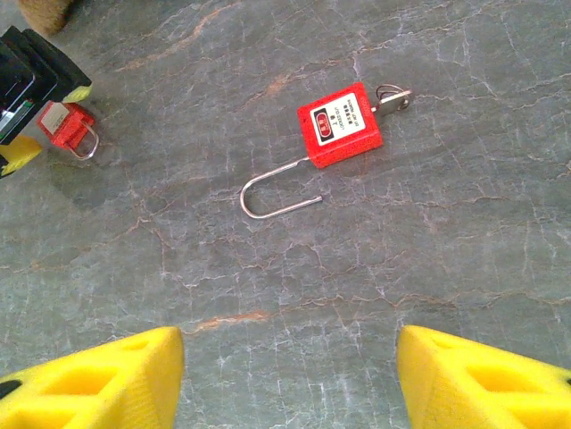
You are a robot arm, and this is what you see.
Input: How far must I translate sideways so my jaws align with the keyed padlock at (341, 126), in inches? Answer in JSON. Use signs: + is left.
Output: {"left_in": -1.2}
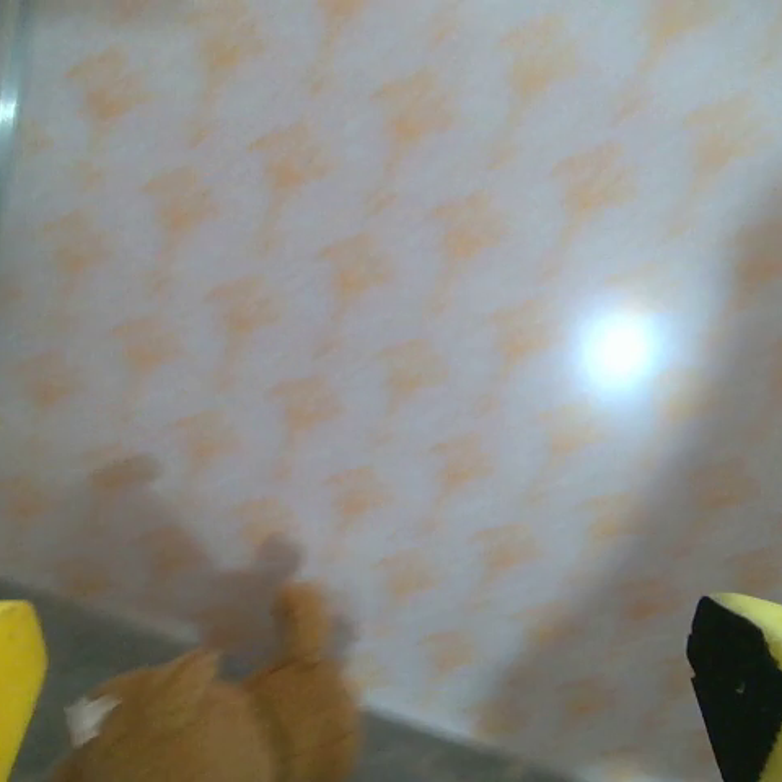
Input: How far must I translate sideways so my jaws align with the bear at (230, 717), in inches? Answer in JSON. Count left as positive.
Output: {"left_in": 3.6}
